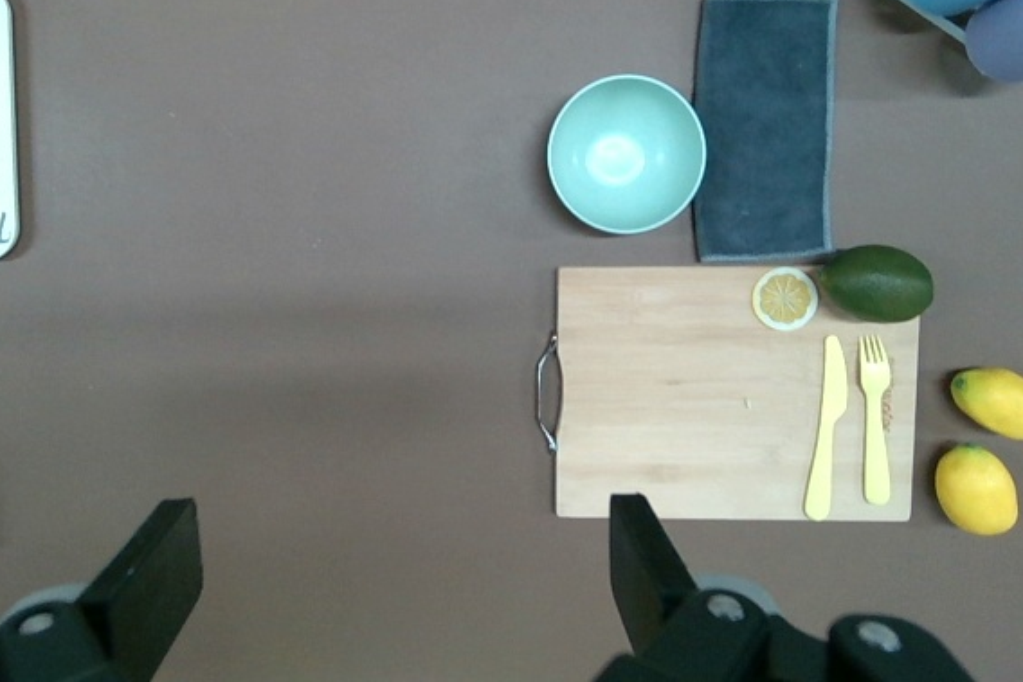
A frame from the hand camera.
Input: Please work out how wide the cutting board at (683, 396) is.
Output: 32.5 cm
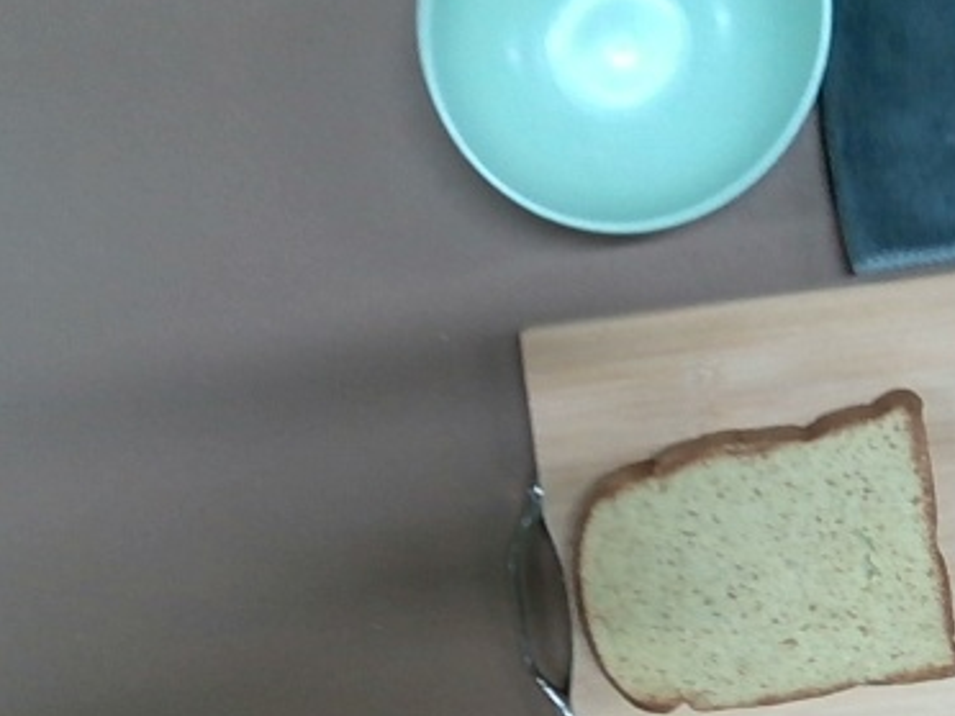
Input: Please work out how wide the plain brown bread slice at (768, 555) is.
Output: 14.0 cm
